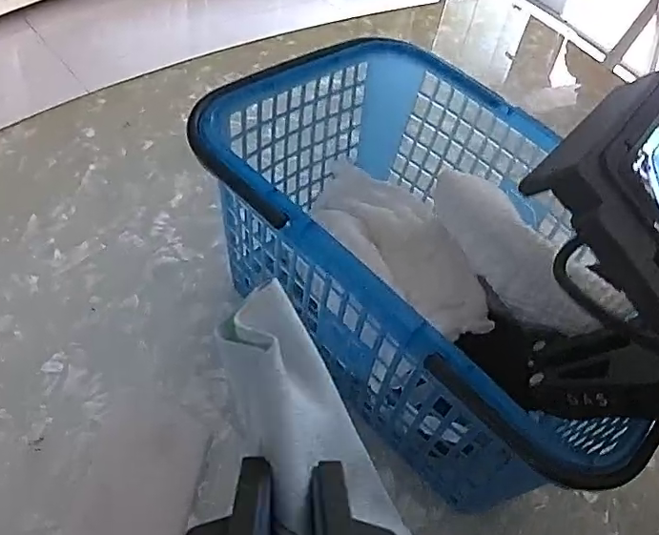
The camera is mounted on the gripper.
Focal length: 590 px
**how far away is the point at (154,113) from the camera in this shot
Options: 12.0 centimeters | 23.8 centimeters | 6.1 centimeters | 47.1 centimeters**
47.1 centimeters

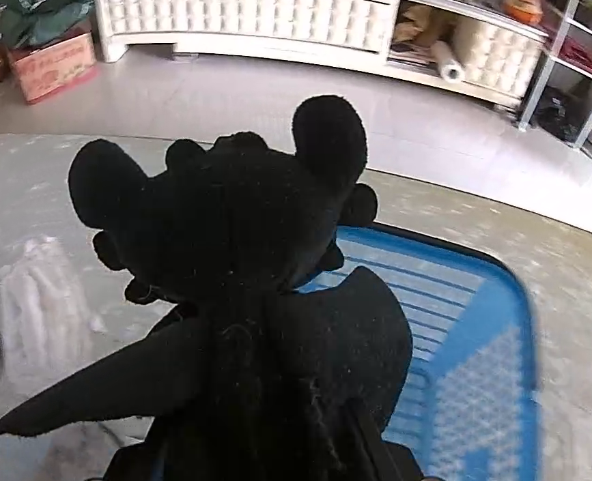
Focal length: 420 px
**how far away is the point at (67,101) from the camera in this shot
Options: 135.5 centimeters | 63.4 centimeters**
135.5 centimeters

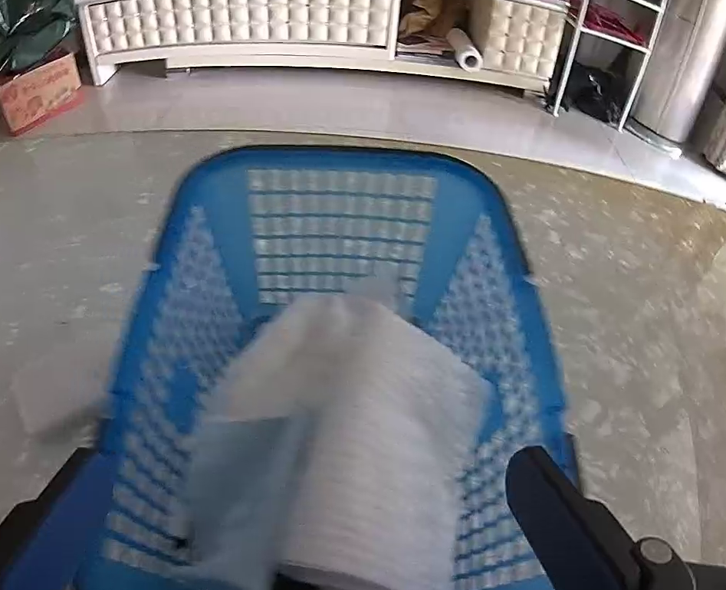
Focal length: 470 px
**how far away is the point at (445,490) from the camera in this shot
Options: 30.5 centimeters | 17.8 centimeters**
17.8 centimeters

